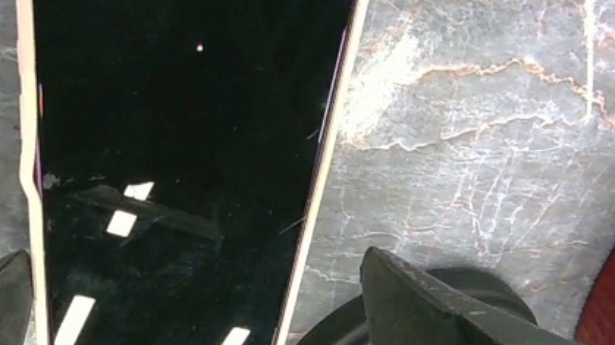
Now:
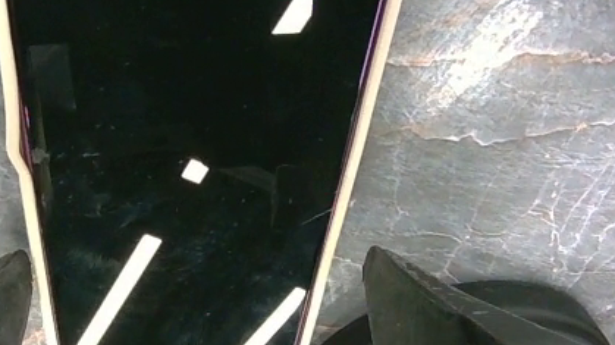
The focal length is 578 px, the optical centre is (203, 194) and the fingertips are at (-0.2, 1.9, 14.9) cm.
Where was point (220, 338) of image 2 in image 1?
out of view
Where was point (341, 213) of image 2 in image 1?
[312, 221]
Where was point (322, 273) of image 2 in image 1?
[296, 280]
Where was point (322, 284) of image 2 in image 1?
[295, 290]
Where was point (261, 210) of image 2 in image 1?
[245, 223]
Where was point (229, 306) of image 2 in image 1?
[213, 317]
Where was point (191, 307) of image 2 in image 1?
[179, 321]
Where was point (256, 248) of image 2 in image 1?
[239, 259]
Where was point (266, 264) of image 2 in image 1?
[247, 274]
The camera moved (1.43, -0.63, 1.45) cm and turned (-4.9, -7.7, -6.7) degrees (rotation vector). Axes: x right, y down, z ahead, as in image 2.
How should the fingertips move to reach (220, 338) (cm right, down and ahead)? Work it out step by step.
Match in image 1: out of view, so can't triangulate
Depth ≈ 16.5 cm
Right of the camera = (x - centre x) * depth / focal length = (220 - 203) * 16.5 / 578 = 0.5 cm
Down from the camera = (y - centre y) * depth / focal length = (338 - 194) * 16.5 / 578 = 4.1 cm
From the fingertips = (right, down, depth) - fingertips = (0.5, 4.1, 16.5) - (-0.2, 1.9, 14.9) = (0.7, 2.2, 1.6) cm
Would closing now pinch that exact spot? no
